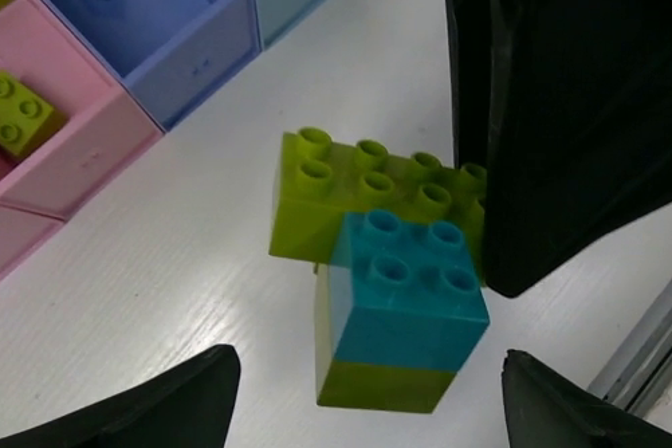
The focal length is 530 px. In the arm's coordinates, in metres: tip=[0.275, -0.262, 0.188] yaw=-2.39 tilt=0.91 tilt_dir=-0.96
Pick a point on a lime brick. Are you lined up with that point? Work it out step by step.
Lime brick: at (10, 110)
Going straight down, the gripper lands at: (363, 361)
Offset right in the picture ≈ -0.165 m
Offset up in the picture ≈ 0.118 m
Picture right, in the arm's axes = (cos(yaw), sin(yaw)) = (cos(-2.39), sin(-2.39)) = (-0.731, -0.683)
Picture up, in the arm's axes = (-sin(yaw), cos(yaw)) = (0.683, -0.731)
Move = offset right × picture right + offset up × picture up = -0.165 × (-0.731, -0.683) + 0.118 × (0.683, -0.731) = (0.201, 0.026) m
Goal = tip + move = (0.275, -0.262) + (0.201, 0.026) = (0.476, -0.236) m
Length of the move = √(0.201² + 0.026²) = 0.203 m
Lined up (within 0.02 m)? 0.203 ≥ 0.02, so no
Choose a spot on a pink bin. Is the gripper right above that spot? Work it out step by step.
Pink bin: at (83, 144)
Going straight down, the gripper lands at: (363, 361)
Offset right in the picture ≈ -0.116 m
Offset up in the picture ≈ 0.091 m
Picture right, in the arm's axes = (cos(yaw), sin(yaw)) = (cos(-2.39), sin(-2.39)) = (-0.731, -0.683)
Picture up, in the arm's axes = (-sin(yaw), cos(yaw)) = (0.683, -0.731)
Move = offset right × picture right + offset up × picture up = -0.116 × (-0.731, -0.683) + 0.091 × (0.683, -0.731) = (0.147, 0.013) m
Goal = tip + move = (0.275, -0.262) + (0.147, 0.013) = (0.422, -0.249) m
Length of the move = √(0.147² + 0.013²) = 0.148 m
Lined up (within 0.02 m)? 0.148 ≥ 0.02, so no
